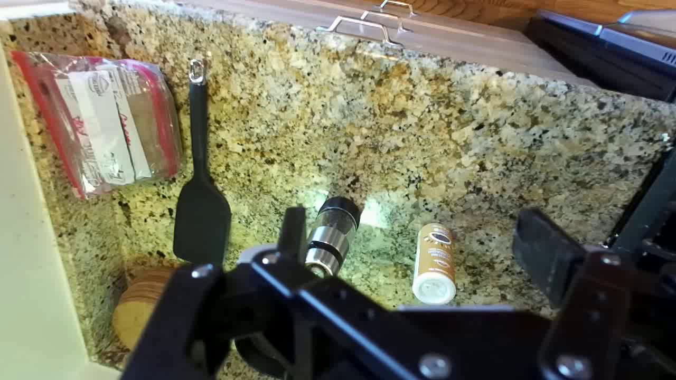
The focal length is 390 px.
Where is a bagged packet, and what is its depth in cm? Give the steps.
Location: (105, 124)
Opposite edges: (50, 133), (163, 81)
Apparent span = sqrt((163 - 50)**2 + (133 - 81)**2) = 124 px
True span ~ 15.7 cm
Depth = focal length * true span / apparent span = 390 * 15.7 / 124 = 49.4 cm
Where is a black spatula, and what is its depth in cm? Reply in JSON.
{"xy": [200, 211], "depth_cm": 62.4}
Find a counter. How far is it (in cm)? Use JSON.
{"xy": [483, 169], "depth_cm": 49.6}
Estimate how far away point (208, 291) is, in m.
0.099
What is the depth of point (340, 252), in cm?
47.4
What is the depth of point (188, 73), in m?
0.519
